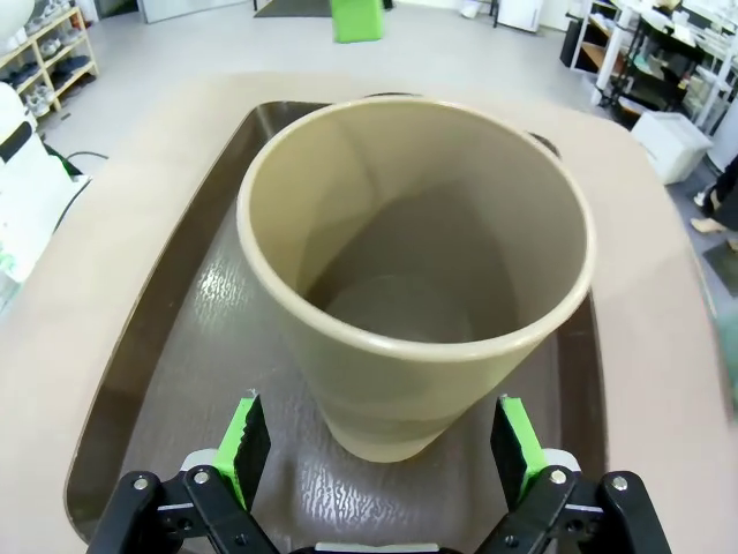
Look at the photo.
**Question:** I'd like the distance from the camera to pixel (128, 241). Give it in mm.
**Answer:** ~296 millimetres

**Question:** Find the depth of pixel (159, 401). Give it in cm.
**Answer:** ~22.1 centimetres

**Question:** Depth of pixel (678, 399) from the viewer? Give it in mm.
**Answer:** ~227 millimetres

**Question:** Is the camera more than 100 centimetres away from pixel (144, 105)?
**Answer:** yep

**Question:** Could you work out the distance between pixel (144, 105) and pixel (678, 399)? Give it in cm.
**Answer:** ~266.6 centimetres

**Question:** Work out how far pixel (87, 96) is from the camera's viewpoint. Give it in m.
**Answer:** ~2.197 metres

